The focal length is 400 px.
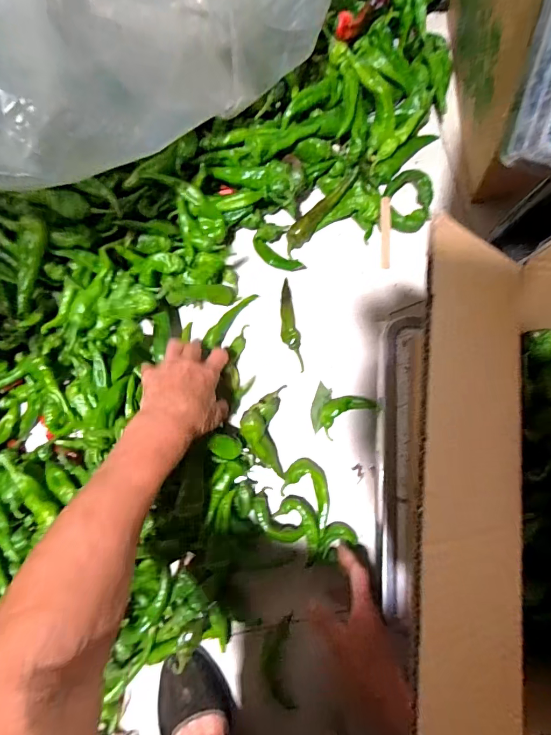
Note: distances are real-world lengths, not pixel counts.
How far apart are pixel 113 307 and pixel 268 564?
37.7cm

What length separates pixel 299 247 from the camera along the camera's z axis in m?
0.54

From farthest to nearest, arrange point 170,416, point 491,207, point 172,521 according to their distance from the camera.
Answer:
point 491,207
point 172,521
point 170,416

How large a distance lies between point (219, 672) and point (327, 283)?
20.05 inches

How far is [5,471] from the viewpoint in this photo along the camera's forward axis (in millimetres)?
469

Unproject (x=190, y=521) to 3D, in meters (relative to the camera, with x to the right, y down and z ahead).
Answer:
(-0.101, 0.182, 0.471)

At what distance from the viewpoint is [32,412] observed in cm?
52.2

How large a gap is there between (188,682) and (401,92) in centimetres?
80.3

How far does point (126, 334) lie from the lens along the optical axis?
44.5 centimetres

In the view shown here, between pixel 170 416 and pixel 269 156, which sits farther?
pixel 269 156

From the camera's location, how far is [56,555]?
26.1 cm

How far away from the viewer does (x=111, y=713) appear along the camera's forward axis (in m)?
0.48

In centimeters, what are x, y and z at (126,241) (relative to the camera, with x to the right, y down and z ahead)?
(-18.3, -15.4, 48.6)

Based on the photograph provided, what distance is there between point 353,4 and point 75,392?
62.0 cm

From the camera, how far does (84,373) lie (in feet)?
1.57

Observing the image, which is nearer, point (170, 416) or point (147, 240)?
point (170, 416)

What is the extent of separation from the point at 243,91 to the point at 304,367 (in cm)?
33.5

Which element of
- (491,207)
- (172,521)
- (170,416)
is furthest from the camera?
(491,207)

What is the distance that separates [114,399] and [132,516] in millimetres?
204

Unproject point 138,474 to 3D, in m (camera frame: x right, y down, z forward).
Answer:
(-0.111, 0.087, 0.323)

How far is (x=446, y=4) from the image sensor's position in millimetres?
559

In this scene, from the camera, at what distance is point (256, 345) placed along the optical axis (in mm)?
541

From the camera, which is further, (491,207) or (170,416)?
(491,207)
